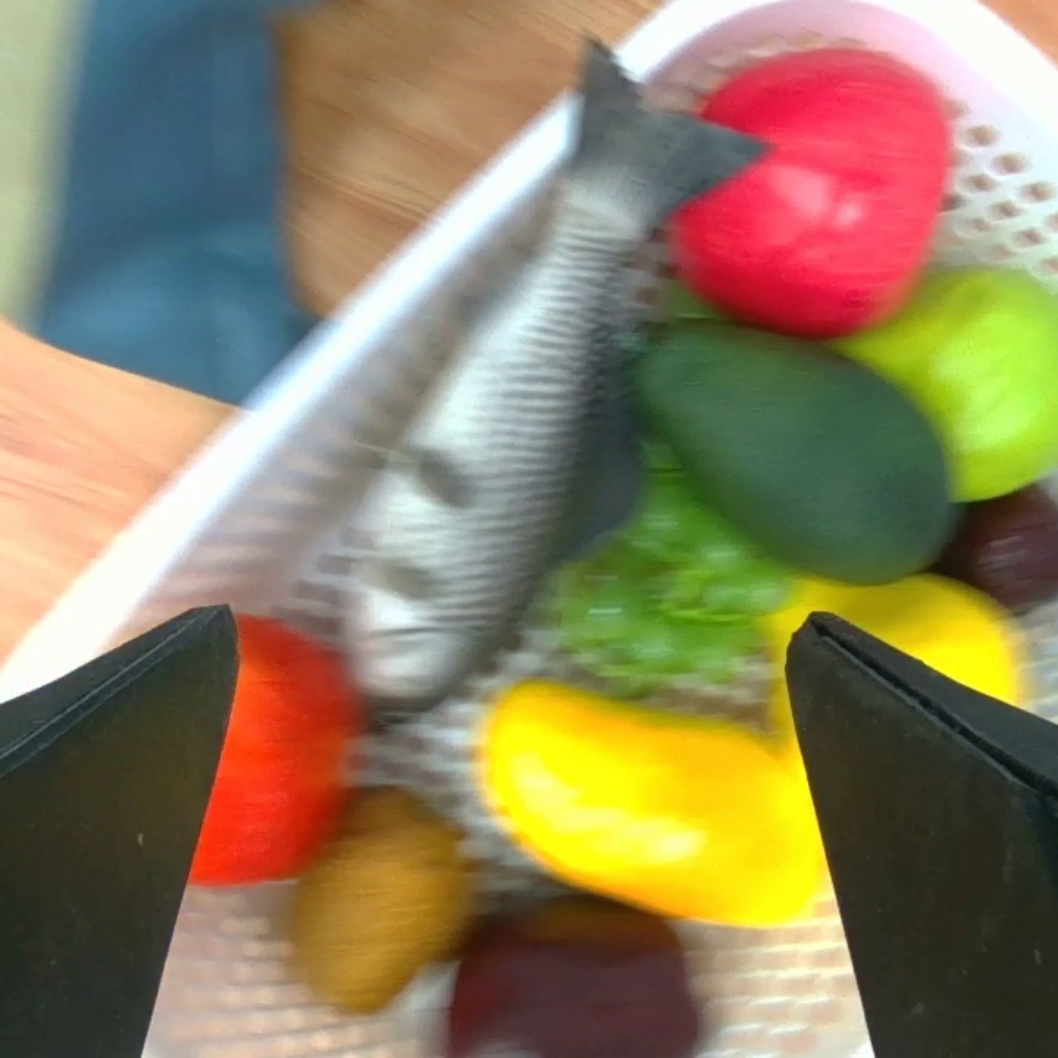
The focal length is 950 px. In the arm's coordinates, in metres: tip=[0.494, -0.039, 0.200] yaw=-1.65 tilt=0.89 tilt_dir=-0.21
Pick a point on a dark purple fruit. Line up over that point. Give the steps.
Dark purple fruit: pixel (575, 974)
Where the gripper would land: (442, 588)
Error right in the picture ≈ 0.036 m
Error up in the picture ≈ -0.111 m
Picture right, in the arm's axes = (cos(yaw), sin(yaw)) = (cos(-1.65), sin(-1.65)) = (-0.079, -0.997)
Picture up, in the arm's axes = (-sin(yaw), cos(yaw)) = (0.997, -0.079)
Move = error right × picture right + error up × picture up = 0.036 × (-0.079, -0.997) + (-0.111) × (0.997, -0.079) = (-0.114, -0.027) m
Target = tip + move = (0.494, -0.039) + (-0.114, -0.027) = (0.380, -0.066) m
Length of the move = √((-0.114)² + (-0.027)²) = 0.117 m
Lined up to begin with (within 0.02 m)? 0.117 ≥ 0.02, so no
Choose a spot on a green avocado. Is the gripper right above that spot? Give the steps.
Green avocado: pixel (797, 435)
Where the gripper would land: (442, 588)
Error right in the picture ≈ 0.085 m
Error up in the picture ≈ 0.039 m
Picture right, in the arm's axes = (cos(yaw), sin(yaw)) = (cos(-1.65), sin(-1.65)) = (-0.079, -0.997)
Picture up, in the arm's axes = (-sin(yaw), cos(yaw)) = (0.997, -0.079)
Move = error right × picture right + error up × picture up = 0.085 × (-0.079, -0.997) + 0.039 × (0.997, -0.079) = (0.032, -0.088) m
Target = tip + move = (0.494, -0.039) + (0.032, -0.088) = (0.526, -0.127) m
Length of the move = √(0.032² + (-0.088)²) = 0.094 m
Lined up (within 0.02 m)? 0.094 ≥ 0.02, so no
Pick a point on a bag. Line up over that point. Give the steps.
Bag: pixel (40, 134)
Where the gripper would land: (442, 588)
Error right in the picture ≈ -0.096 m
Error up in the picture ≈ 0.109 m
Picture right, in the arm's axes = (cos(yaw), sin(yaw)) = (cos(-1.65), sin(-1.65)) = (-0.079, -0.997)
Picture up, in the arm's axes = (-sin(yaw), cos(yaw)) = (0.997, -0.079)
Move = error right × picture right + error up × picture up = -0.096 × (-0.079, -0.997) + 0.109 × (0.997, -0.079) = (0.116, 0.087) m
Target = tip + move = (0.494, -0.039) + (0.116, 0.087) = (0.610, 0.048) m
Length of the move = √(0.116² + 0.087²) = 0.145 m
Lined up to begin with (within 0.02 m)? 0.145 ≥ 0.02, so no
